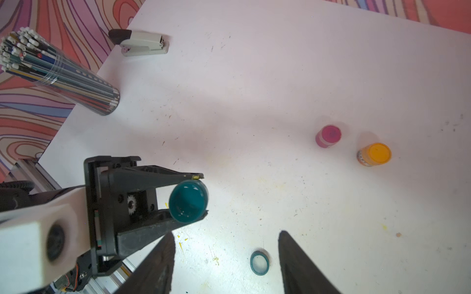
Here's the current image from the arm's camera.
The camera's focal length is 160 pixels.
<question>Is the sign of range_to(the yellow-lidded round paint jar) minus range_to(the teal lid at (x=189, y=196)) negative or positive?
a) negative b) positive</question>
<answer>b)</answer>
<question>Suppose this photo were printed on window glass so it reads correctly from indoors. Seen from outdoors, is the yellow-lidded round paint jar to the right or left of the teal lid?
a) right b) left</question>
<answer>b)</answer>
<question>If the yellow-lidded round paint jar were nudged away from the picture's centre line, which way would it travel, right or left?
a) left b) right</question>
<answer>b)</answer>
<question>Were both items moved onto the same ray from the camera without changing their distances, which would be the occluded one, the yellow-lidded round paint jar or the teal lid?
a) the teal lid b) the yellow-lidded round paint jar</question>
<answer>b)</answer>
